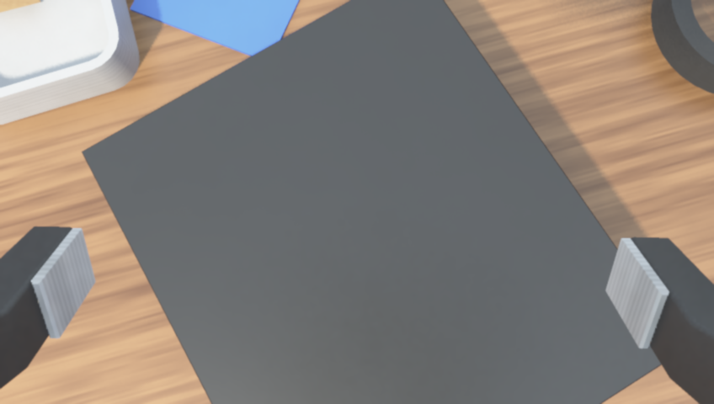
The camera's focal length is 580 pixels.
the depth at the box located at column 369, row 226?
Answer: 11.6 in.
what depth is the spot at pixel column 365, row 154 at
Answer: 11.9 in.
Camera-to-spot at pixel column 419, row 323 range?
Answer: 11.2 in.
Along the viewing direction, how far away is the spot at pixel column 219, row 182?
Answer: 11.9 in.
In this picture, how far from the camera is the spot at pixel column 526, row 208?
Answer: 11.6 in.
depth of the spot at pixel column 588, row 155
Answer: 13.0 in.
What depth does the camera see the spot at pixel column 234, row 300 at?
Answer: 11.4 in.
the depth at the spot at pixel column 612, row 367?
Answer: 10.9 in.
